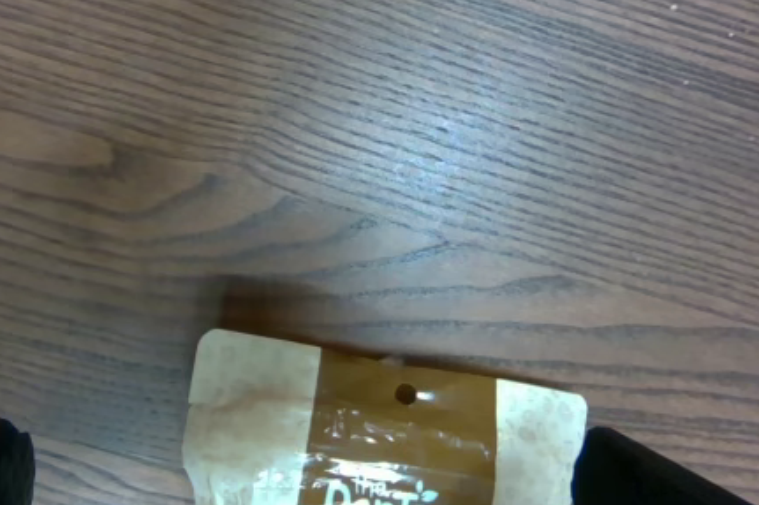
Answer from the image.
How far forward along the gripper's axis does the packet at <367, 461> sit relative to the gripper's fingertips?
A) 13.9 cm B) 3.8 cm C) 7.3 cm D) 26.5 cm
C
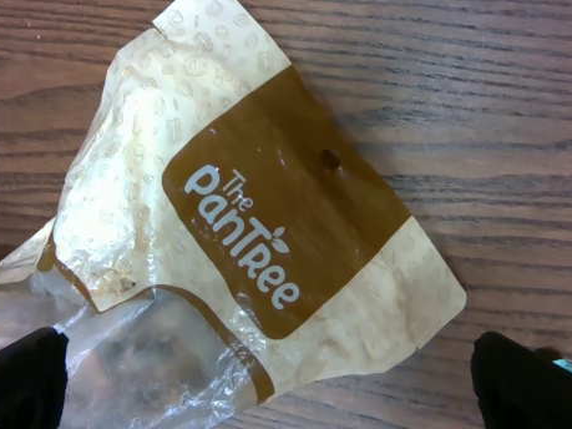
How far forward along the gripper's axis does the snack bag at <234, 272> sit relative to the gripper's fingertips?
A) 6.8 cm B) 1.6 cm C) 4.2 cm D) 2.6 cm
C
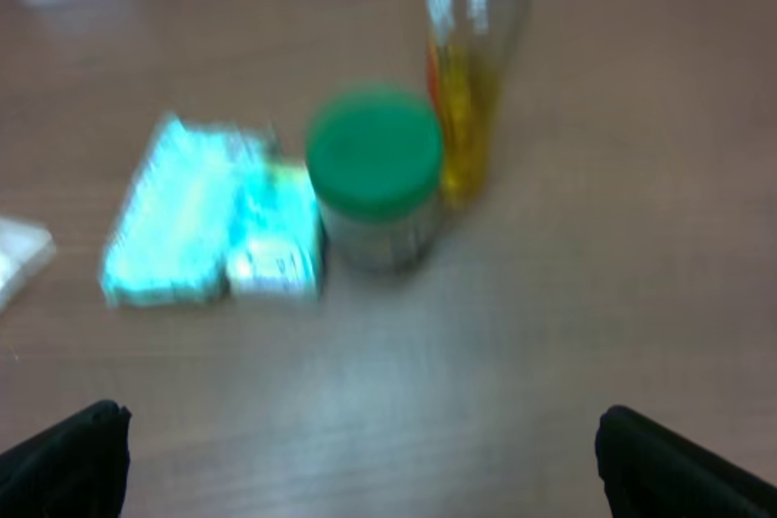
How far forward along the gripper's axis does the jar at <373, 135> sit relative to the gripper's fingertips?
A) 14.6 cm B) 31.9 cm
A
